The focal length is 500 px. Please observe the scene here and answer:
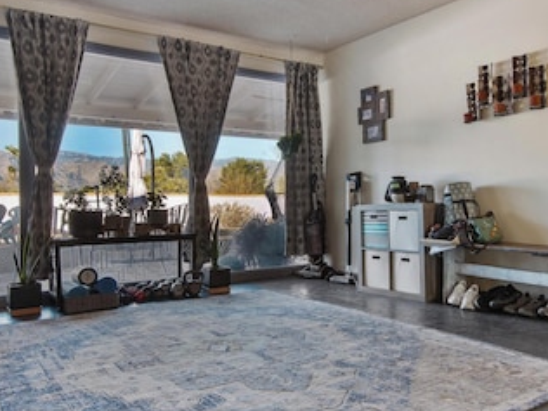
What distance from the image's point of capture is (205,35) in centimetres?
592

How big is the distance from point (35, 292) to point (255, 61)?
3.62m

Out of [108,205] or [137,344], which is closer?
[137,344]

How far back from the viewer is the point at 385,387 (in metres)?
2.41

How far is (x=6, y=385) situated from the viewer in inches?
106

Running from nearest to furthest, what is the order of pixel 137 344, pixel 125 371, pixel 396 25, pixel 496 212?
pixel 125 371
pixel 137 344
pixel 496 212
pixel 396 25

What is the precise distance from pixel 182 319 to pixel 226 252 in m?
2.19

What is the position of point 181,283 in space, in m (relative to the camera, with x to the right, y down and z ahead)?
(-0.90, 0.78, 5.13)

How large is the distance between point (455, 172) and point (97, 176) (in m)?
3.69

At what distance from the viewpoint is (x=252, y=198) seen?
6.38 metres

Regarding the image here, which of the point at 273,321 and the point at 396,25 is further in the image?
the point at 396,25

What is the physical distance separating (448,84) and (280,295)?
2747 millimetres

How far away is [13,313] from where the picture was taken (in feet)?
14.5

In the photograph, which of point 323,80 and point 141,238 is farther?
point 323,80

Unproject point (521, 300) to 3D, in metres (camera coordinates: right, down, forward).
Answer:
(2.07, 0.80, 3.98)

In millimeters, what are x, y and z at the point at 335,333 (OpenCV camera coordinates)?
(438, 893, 3451)

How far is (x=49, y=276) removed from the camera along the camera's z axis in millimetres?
4911

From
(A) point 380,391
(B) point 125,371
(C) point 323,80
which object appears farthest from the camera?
(C) point 323,80

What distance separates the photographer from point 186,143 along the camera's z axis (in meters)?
5.73

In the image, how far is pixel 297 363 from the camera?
284cm

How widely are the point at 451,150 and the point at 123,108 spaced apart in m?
3.52

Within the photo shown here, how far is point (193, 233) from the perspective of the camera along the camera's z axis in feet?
18.3

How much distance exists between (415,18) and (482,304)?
3169 mm
